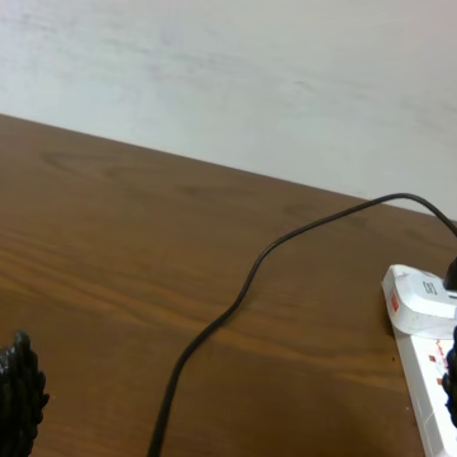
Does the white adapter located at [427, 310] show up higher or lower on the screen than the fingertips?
higher
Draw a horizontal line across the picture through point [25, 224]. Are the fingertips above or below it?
below
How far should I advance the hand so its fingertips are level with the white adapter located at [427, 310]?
about 0.192 meters
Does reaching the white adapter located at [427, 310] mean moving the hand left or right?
right
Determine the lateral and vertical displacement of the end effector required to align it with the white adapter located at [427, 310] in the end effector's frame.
right: 0.147 meters, down: 0.120 meters
